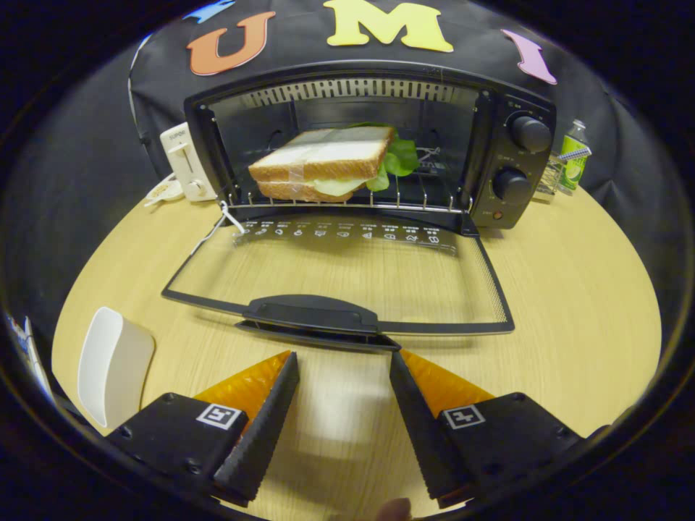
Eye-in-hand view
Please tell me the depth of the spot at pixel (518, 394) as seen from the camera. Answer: 6.2cm
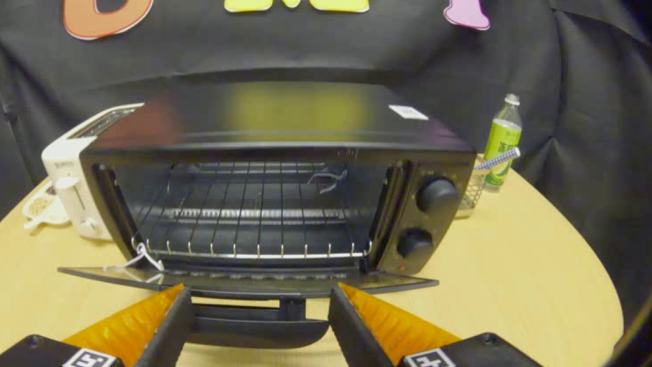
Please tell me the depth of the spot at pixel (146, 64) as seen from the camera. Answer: 51.7cm
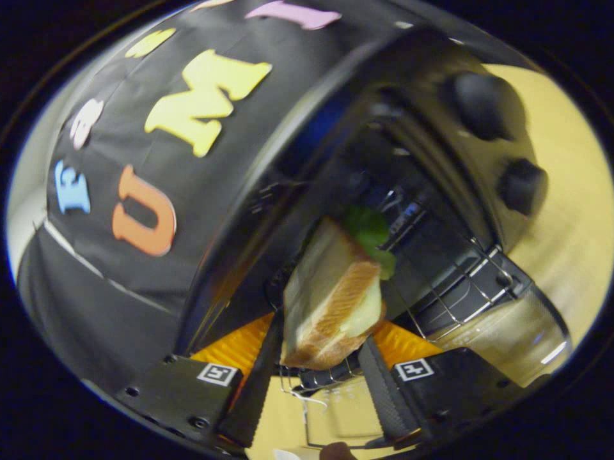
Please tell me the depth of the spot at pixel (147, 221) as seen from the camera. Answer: 54.3cm
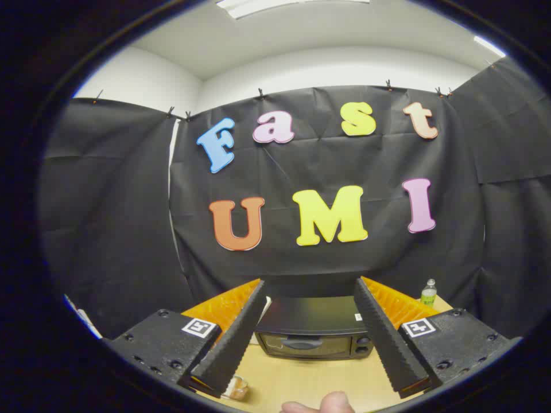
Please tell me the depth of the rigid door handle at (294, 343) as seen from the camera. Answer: 37.1cm
